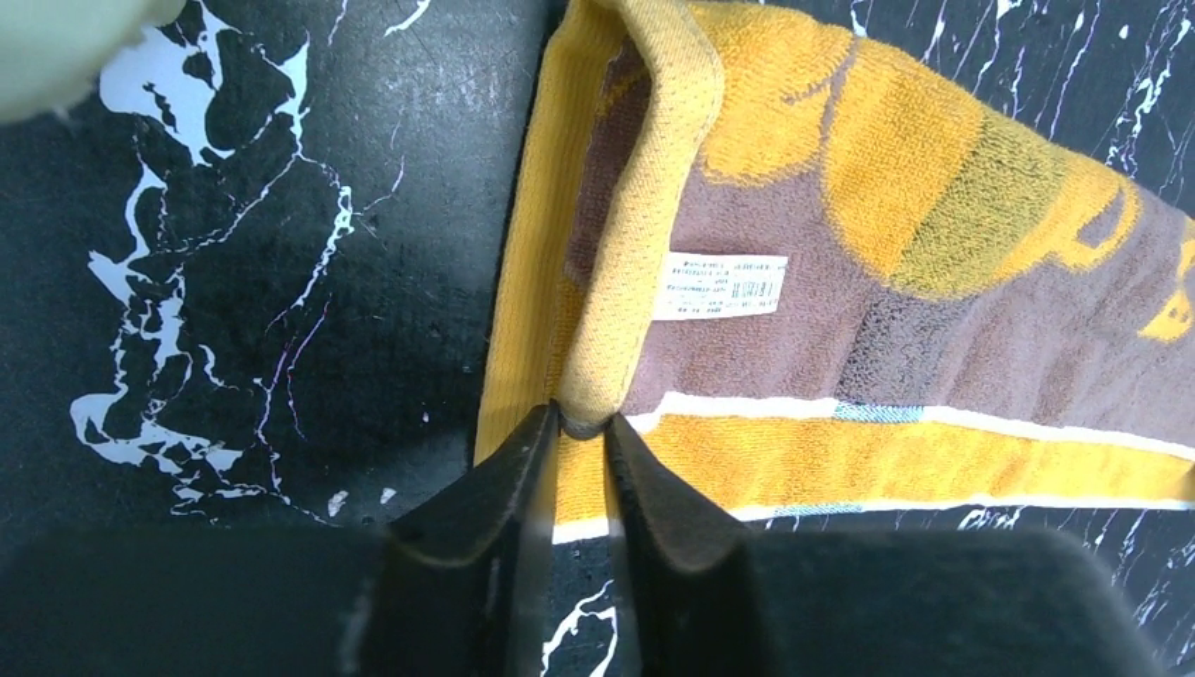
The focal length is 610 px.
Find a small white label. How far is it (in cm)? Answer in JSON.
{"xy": [715, 285], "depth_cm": 16.4}
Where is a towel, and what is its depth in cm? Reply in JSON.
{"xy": [860, 289], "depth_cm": 18.9}
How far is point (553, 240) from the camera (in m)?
0.14
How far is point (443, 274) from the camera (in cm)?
13.8
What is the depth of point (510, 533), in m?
0.07
